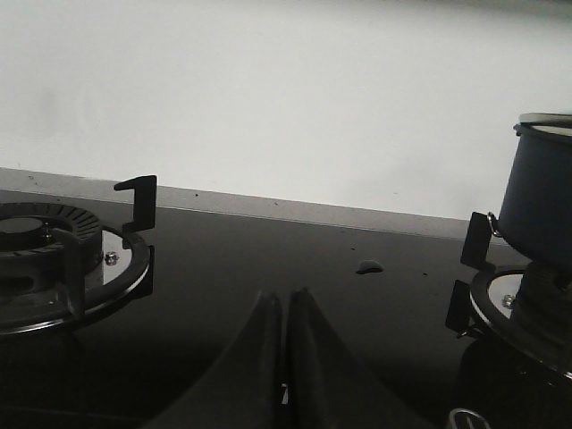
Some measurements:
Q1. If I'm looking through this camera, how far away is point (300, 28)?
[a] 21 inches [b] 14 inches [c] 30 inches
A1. a

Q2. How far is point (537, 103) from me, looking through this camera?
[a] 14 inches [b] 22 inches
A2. b

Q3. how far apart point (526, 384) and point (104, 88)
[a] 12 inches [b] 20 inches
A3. b

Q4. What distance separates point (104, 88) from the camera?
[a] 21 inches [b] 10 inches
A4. a

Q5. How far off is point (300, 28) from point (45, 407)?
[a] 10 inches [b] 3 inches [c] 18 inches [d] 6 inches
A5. c

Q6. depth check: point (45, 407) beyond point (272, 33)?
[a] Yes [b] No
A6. b

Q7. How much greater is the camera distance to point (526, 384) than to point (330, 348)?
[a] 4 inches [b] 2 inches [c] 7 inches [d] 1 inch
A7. c

